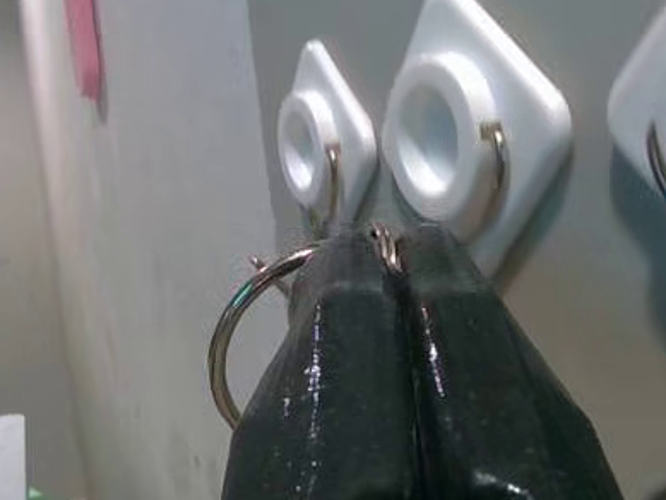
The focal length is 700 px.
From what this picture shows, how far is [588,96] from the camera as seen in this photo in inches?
4.02

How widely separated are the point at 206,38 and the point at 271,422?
23.5cm

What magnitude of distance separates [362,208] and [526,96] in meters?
0.065

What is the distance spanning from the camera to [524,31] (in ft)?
0.366

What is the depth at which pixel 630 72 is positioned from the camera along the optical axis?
89mm

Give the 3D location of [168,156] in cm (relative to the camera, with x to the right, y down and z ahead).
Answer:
(-8.7, -4.9, 36.2)

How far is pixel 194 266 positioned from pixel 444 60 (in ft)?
0.769

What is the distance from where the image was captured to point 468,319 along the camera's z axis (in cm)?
7.2

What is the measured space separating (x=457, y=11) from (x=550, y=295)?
0.170ft

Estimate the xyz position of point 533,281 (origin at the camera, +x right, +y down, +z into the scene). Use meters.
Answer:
(0.035, 0.005, 0.120)

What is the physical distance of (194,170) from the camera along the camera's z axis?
31.3 centimetres

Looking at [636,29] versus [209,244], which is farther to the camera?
[209,244]

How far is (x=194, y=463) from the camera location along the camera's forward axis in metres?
0.399

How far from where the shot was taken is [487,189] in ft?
0.383

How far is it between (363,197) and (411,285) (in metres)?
0.087

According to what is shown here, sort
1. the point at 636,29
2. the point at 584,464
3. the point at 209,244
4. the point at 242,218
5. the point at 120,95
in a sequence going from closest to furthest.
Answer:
the point at 584,464
the point at 636,29
the point at 242,218
the point at 209,244
the point at 120,95

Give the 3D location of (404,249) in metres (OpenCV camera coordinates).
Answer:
(0.010, 0.000, 0.096)

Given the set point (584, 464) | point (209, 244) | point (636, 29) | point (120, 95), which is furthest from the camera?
point (120, 95)

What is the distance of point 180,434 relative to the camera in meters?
0.429

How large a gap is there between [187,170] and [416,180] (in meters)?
0.214

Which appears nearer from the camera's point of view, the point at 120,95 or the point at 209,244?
the point at 209,244

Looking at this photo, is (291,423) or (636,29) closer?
(291,423)

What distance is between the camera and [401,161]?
13.5 centimetres
